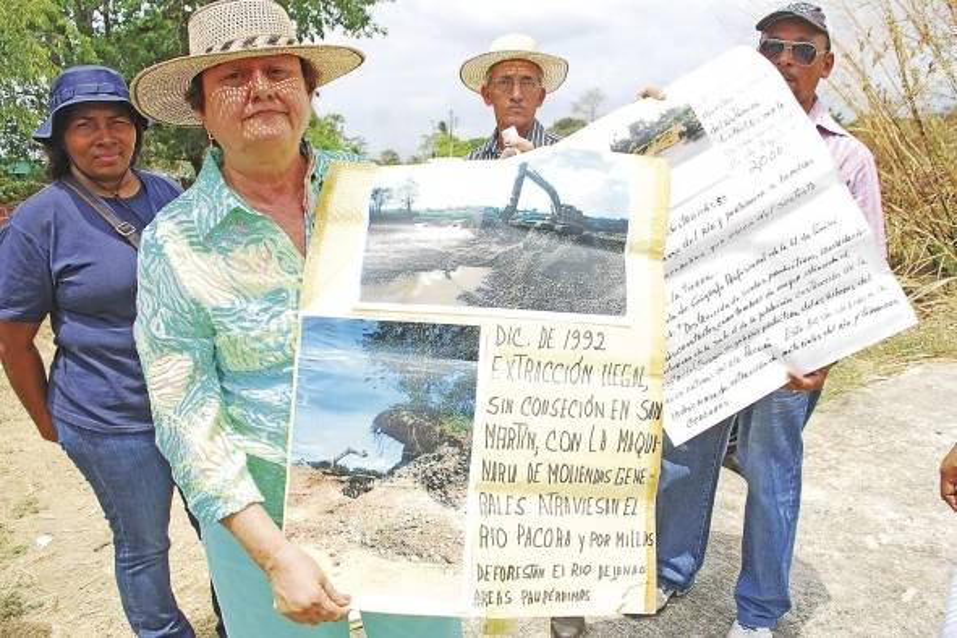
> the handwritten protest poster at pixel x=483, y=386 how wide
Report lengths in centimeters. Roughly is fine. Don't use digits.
Forty-nine centimetres
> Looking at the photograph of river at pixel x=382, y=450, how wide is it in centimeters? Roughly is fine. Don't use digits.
Twenty-four centimetres
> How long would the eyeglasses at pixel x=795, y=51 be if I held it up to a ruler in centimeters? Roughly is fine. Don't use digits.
Twelve centimetres
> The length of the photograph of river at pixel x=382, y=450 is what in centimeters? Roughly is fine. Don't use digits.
Thirty-six centimetres
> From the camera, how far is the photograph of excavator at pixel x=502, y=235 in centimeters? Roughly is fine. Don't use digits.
One hundred sixty-five centimetres
